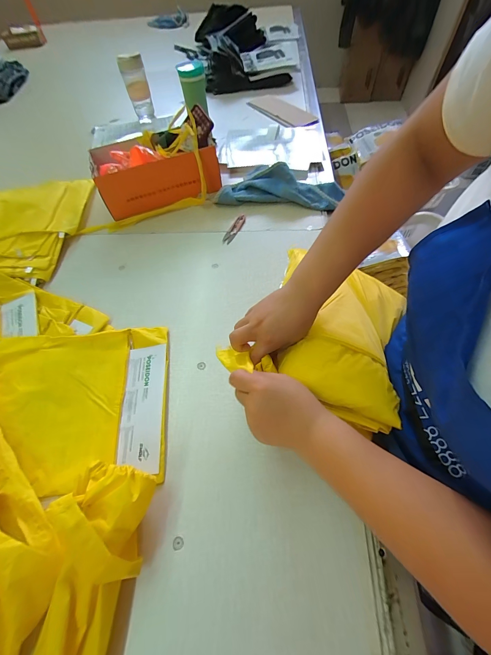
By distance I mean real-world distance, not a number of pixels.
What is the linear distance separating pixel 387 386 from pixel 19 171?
1.726 m

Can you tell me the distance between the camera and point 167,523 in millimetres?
368

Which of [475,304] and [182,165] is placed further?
[182,165]

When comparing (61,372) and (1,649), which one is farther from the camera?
(61,372)

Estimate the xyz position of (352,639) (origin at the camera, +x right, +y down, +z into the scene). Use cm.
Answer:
(11.7, 34.2, 30.0)

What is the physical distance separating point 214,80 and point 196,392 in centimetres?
138.1

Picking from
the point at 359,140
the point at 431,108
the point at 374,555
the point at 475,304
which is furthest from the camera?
the point at 359,140

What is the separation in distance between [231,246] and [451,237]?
50.7 cm

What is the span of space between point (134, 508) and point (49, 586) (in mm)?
139

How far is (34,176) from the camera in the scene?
129.4cm

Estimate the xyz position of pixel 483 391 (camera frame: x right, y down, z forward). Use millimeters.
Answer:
(136, 37, 156)

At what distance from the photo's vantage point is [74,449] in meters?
0.423

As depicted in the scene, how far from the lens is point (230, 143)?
955mm

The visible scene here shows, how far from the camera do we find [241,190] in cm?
73.3

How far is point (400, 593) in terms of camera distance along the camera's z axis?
0.313m

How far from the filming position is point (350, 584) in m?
0.322

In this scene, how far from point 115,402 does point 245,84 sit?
4.645ft

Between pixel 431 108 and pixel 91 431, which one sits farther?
pixel 91 431

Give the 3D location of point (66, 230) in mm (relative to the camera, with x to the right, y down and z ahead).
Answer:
(-439, -238, 673)

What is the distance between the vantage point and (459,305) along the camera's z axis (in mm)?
175

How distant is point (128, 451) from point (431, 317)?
16.80 inches

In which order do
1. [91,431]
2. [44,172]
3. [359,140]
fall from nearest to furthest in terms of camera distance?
[91,431] → [44,172] → [359,140]

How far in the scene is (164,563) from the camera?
346 millimetres
